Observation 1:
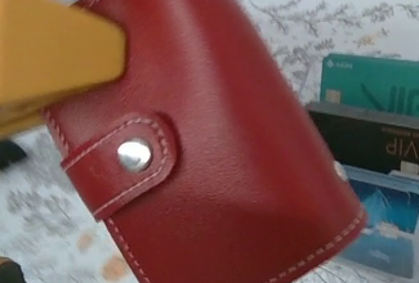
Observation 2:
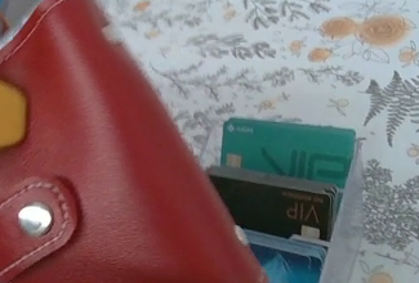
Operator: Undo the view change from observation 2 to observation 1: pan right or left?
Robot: right
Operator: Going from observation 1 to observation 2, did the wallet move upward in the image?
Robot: no
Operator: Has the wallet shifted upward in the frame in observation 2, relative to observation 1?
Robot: no
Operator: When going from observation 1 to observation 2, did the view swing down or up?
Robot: up
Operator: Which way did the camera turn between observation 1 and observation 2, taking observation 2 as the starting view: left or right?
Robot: left
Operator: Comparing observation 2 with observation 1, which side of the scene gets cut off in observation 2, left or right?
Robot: left
